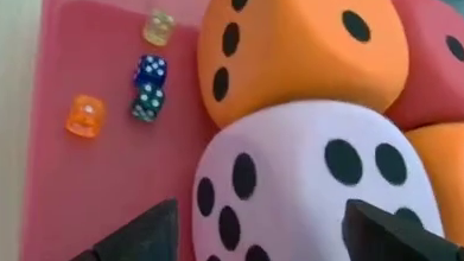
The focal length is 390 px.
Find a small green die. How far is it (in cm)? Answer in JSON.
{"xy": [150, 101], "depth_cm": 19.1}
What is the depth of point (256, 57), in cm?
16.5
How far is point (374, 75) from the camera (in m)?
0.165
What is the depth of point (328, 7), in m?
0.162
